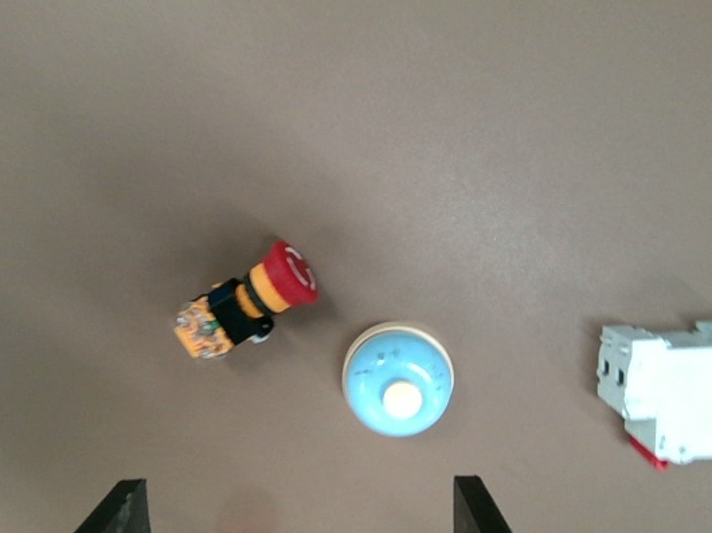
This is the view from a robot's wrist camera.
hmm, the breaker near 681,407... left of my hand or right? right
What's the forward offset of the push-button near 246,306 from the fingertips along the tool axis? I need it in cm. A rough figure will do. around 12cm
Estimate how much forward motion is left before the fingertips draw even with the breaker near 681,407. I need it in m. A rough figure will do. around 0.10m
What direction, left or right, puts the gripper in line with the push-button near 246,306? left
